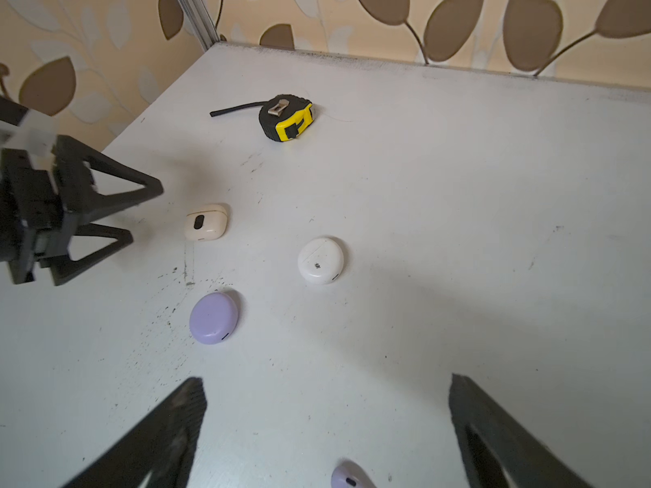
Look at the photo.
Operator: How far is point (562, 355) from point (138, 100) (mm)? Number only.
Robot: 790
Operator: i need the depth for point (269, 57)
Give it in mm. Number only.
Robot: 555
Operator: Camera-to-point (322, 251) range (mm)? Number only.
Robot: 295
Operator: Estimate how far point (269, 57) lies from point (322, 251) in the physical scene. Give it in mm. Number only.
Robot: 462
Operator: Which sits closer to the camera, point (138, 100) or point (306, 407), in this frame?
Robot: point (306, 407)
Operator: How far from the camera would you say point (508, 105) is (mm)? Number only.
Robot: 366
